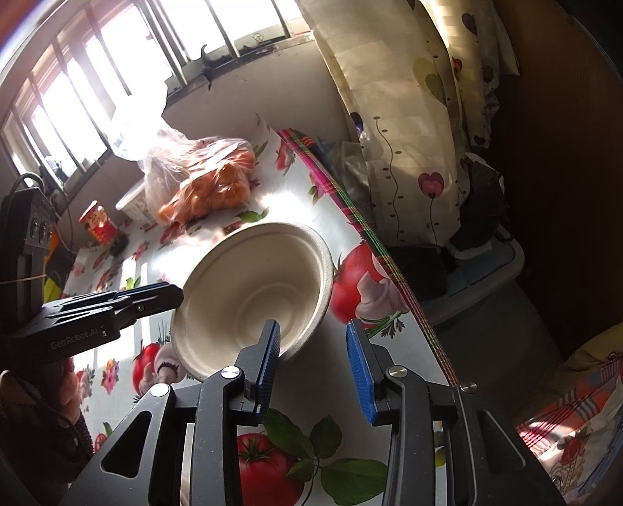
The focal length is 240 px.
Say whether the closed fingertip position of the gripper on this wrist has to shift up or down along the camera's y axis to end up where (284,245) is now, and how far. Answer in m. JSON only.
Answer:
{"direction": "up", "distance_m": 0.052}

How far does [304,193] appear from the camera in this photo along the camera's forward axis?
27.0cm

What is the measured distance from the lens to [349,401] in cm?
13.6

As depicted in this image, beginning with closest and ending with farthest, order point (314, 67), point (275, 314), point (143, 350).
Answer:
point (275, 314) → point (143, 350) → point (314, 67)

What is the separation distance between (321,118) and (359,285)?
52.1 centimetres

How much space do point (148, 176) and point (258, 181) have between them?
0.20 m

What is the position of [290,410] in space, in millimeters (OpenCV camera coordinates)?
(-14, 100, 144)

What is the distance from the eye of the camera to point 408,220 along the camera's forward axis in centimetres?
37.2

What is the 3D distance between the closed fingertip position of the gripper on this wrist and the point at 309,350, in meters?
0.05

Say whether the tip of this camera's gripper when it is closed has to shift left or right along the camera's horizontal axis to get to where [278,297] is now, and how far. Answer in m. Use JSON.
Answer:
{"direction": "left", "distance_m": 0.028}

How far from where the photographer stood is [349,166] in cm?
53.0

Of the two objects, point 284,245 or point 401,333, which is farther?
point 284,245

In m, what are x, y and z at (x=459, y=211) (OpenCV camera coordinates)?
(0.242, -0.087, 0.330)

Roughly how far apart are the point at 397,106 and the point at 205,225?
13.13 inches

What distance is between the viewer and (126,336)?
0.815 feet

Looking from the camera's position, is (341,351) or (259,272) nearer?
(341,351)

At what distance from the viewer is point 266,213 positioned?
29.7 centimetres

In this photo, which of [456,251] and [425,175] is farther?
[456,251]

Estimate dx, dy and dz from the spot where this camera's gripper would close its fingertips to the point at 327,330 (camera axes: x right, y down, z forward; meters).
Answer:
(0.011, 0.012, 0.044)

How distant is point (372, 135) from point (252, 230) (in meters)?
0.26

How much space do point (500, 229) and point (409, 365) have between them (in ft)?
2.05

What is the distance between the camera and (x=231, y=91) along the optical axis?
0.44m

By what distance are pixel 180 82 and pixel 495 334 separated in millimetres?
1229

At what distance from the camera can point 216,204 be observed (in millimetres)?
334

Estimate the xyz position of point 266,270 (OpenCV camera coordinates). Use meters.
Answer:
(-0.039, 0.005, 0.205)

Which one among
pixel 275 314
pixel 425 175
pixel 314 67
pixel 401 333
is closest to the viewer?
pixel 401 333

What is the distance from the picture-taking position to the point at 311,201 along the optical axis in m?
0.26
